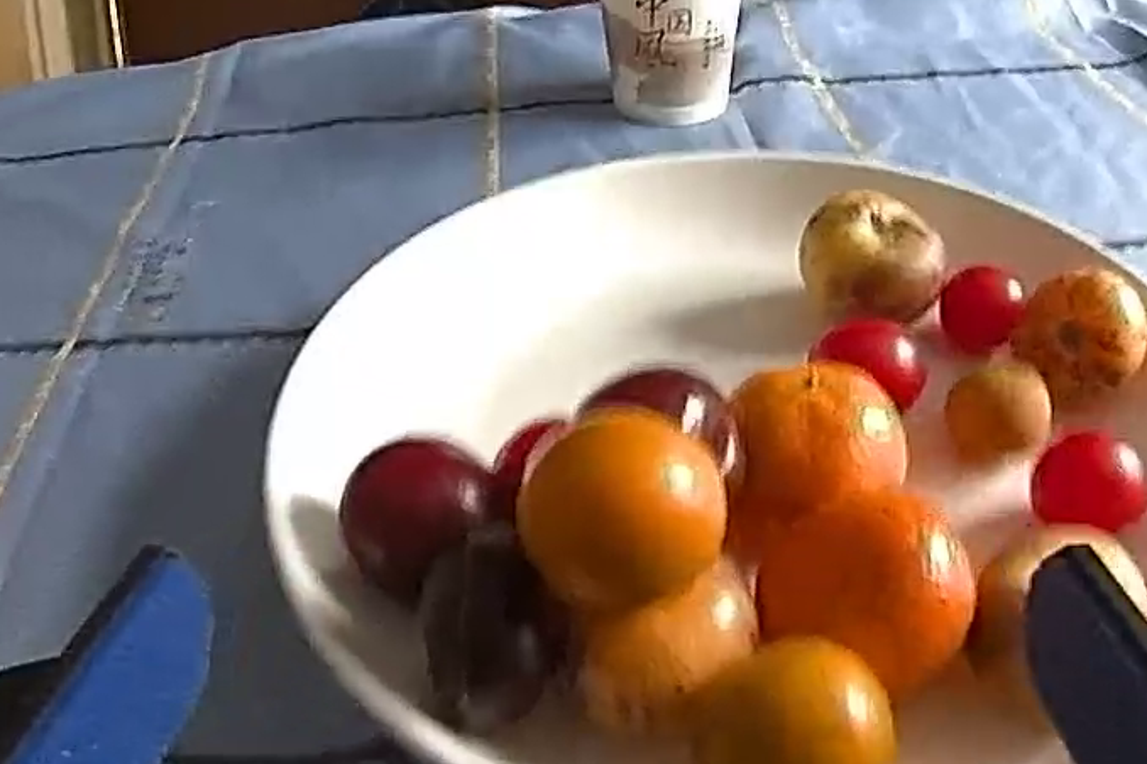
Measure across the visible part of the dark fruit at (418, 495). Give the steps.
Physical size ≈ 3.5 cm
Opposite edges: (357, 563), (460, 449)
Size in pixels = √((460 − 357)² + (563 − 449)²) = 154 px
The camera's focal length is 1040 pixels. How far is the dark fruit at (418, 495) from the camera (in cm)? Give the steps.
Depth = focal length × physical size ÷ size in pixels = 1040 × 3.5 ÷ 154 = 23.6 cm
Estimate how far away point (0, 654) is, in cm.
22.8
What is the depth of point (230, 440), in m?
0.299
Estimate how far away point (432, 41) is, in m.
0.543
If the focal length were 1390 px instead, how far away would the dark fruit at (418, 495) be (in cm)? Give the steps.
Depth = focal length × physical size ÷ size in pixels = 1390 × 3.5 ÷ 154 = 31.6 cm
